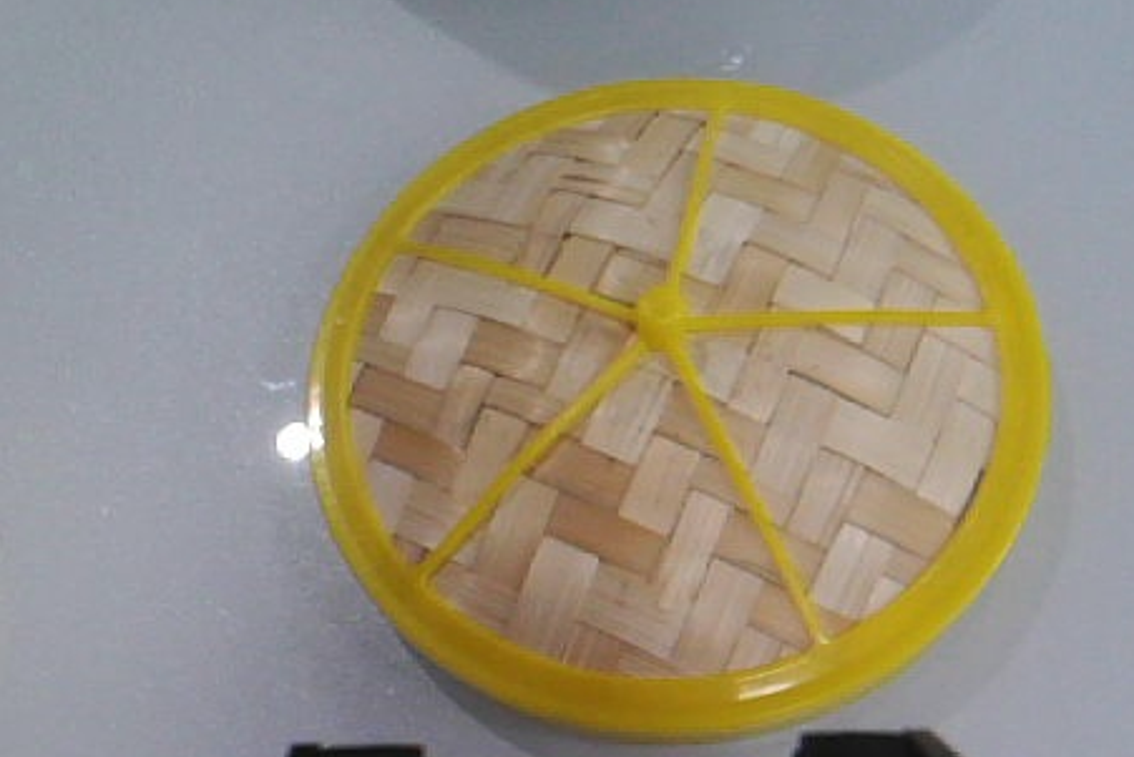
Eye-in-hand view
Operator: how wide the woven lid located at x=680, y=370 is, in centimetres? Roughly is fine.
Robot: 22
